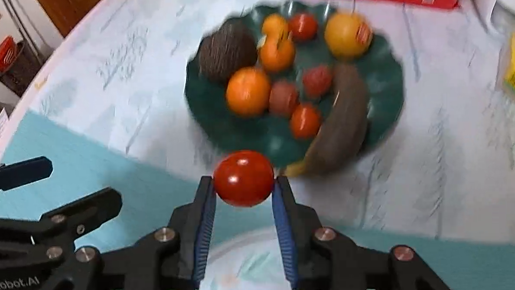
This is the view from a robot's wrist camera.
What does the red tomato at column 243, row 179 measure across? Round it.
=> Approximately 3 centimeters
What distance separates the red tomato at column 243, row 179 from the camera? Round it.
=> Approximately 11 centimeters
